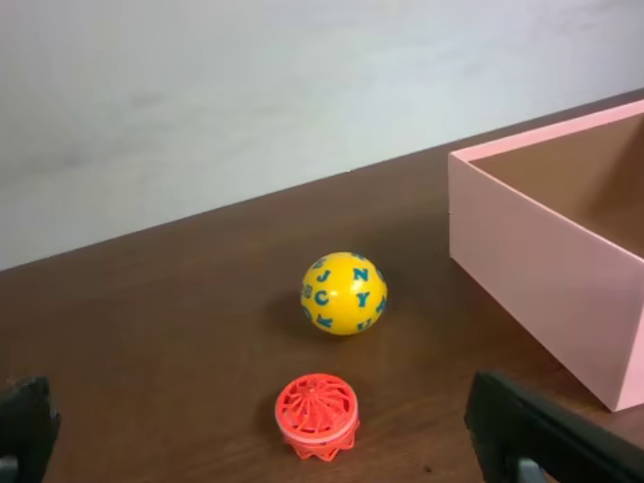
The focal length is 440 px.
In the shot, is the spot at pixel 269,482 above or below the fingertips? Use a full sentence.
The spot at pixel 269,482 appears below the fingertips in the shot.

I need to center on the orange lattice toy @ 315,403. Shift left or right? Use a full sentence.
Measured against the claw, the orange lattice toy @ 315,403 lies right.

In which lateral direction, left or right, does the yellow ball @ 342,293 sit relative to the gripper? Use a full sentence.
To bring the tool in line with the yellow ball @ 342,293, nudge it right.

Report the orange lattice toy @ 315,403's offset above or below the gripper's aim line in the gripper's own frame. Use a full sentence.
The TCP, moving up or down in the tool frame to center on the orange lattice toy @ 315,403, needs to go 13.9 cm down.

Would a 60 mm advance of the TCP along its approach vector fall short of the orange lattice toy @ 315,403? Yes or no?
yes

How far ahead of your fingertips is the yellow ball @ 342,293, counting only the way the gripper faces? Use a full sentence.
Moving straight along its axis, the tool tip reaches the level of the yellow ball @ 342,293 after 19.8 cm.

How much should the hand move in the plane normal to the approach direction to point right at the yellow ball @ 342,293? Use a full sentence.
In the gripper's own frame, pointing the fingers straight at the yellow ball @ 342,293 calls for a shift of 5.5 cm right and 10.1 cm down.

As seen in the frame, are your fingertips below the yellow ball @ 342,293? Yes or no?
Yes.

